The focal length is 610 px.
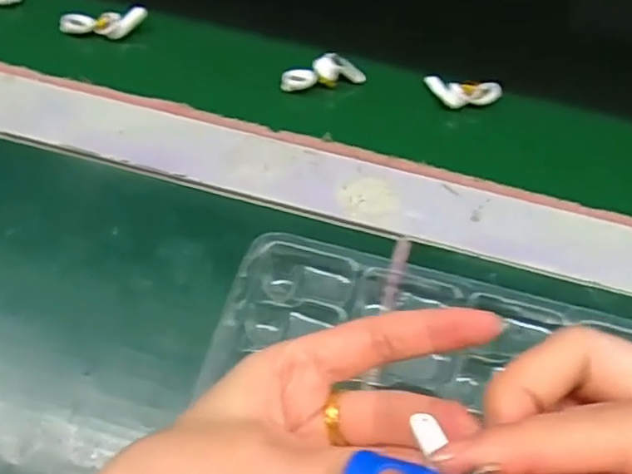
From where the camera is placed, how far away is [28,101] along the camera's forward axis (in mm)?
356

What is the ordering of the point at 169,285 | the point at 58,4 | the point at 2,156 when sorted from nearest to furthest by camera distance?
the point at 169,285
the point at 2,156
the point at 58,4

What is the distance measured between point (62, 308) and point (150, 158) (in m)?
0.10

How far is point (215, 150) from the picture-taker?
13.66 inches

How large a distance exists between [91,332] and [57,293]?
2.8cm

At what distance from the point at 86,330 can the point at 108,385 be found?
3.0 centimetres

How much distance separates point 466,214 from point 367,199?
0.176ft

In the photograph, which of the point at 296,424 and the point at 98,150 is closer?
the point at 296,424

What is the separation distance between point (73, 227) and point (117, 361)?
0.258 feet

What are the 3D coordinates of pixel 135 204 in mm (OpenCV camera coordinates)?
(-96, -17, 325)

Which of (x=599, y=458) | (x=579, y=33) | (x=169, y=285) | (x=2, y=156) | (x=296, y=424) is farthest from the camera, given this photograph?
(x=579, y=33)

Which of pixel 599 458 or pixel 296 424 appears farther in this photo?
pixel 296 424

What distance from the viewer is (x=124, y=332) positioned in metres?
0.29

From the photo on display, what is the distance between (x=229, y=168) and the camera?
1.124ft

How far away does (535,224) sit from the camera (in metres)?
0.33

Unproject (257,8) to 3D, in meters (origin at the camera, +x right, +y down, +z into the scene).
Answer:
(-0.068, -0.265, 0.709)

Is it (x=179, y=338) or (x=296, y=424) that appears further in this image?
(x=179, y=338)

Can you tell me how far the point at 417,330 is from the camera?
0.666 feet

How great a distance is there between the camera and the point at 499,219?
327 millimetres

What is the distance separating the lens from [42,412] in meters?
0.28

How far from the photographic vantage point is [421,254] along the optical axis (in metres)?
0.32

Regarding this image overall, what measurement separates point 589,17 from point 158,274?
883 millimetres

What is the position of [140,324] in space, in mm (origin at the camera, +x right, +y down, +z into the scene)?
(-85, 43, 297)
